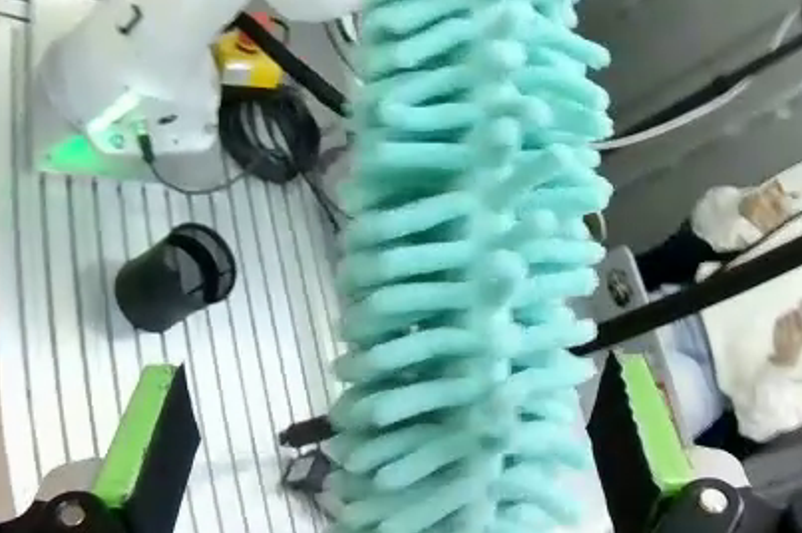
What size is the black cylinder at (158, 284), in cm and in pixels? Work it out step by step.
Physical size: about 10.2 cm
Edge pixels: (119, 306), (227, 247)
Size in pixels = sqrt((227 - 119)^2 + (306 - 247)^2) = 123 px
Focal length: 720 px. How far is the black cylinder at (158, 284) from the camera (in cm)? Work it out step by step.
Distance = focal length * physical size / size in pixels = 720 * 10.2 / 123 = 59.7 cm
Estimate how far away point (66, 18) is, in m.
0.66
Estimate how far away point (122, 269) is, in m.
0.60
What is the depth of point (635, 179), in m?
2.24
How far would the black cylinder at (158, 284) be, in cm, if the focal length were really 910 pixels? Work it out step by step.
Distance = focal length * physical size / size in pixels = 910 * 10.2 / 123 = 75.5 cm
